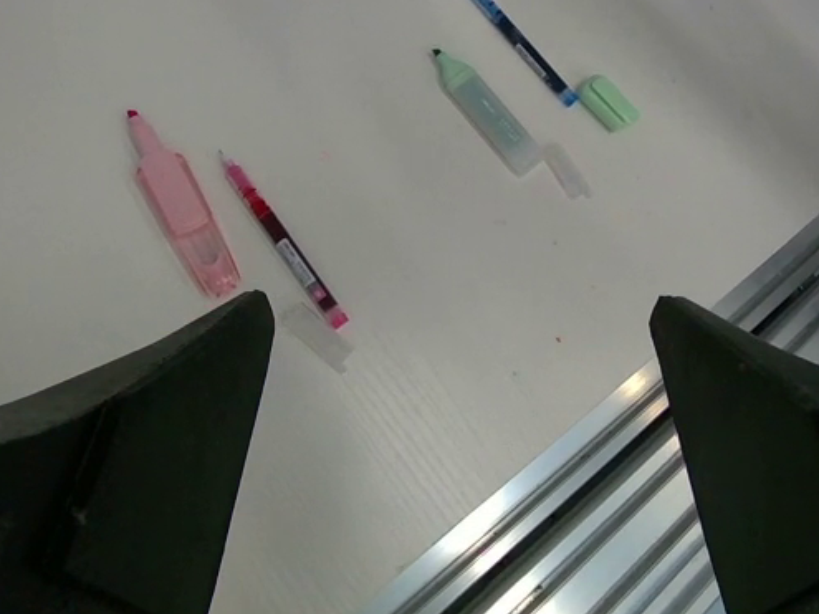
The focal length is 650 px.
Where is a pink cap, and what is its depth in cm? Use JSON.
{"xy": [181, 212], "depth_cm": 34.5}
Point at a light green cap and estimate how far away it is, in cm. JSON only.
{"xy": [608, 101], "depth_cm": 45.1}
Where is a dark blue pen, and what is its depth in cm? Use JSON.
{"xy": [517, 40], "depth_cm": 45.5}
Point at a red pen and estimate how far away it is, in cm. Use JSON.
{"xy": [283, 254], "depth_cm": 36.0}
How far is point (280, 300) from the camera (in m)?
0.36
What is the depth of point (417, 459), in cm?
35.5
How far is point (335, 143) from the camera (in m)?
0.40
